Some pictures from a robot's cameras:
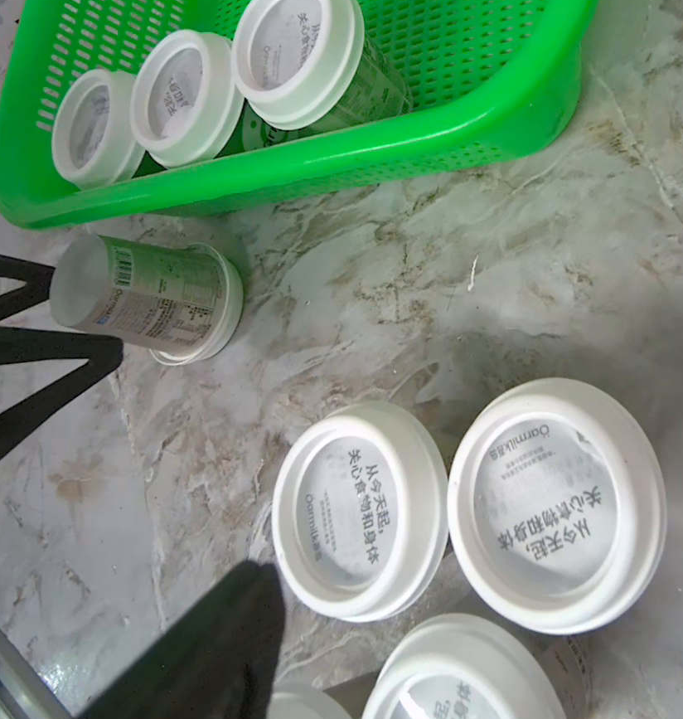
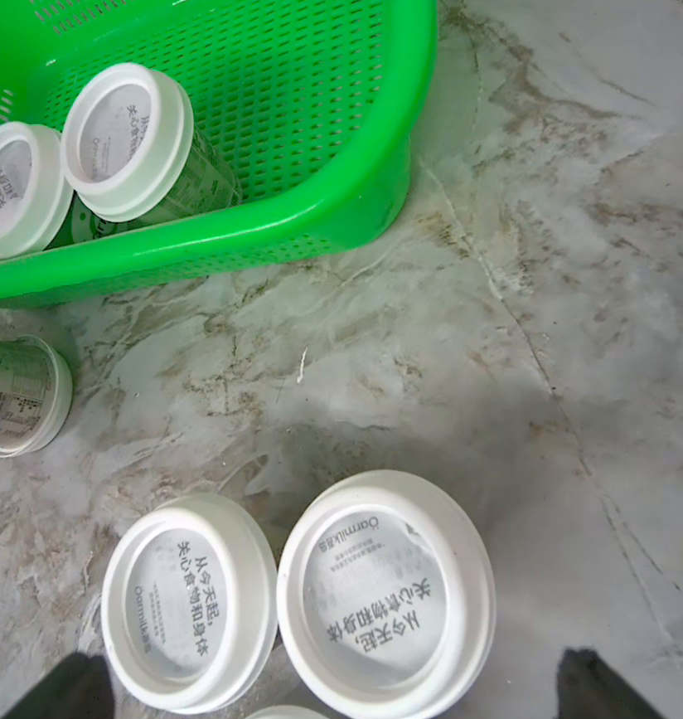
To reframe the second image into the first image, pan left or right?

Left

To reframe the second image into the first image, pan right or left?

Left

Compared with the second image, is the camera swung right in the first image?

No

